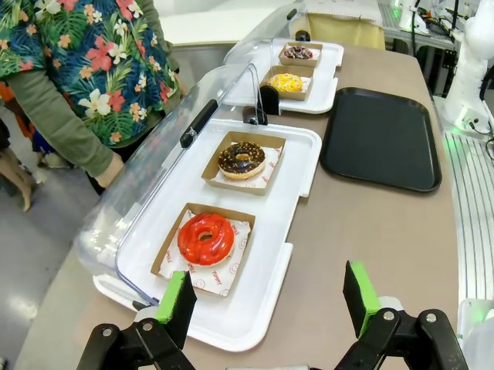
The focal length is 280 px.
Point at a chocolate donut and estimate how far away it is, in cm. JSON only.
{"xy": [242, 159], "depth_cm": 54.5}
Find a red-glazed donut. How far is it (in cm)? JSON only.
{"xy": [208, 252], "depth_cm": 41.4}
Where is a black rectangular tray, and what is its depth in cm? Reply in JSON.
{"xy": [378, 142], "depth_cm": 58.0}
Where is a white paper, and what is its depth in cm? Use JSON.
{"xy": [214, 279], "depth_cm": 41.9}
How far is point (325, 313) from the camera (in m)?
0.367
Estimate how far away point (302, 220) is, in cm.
47.4
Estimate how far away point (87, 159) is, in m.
0.571
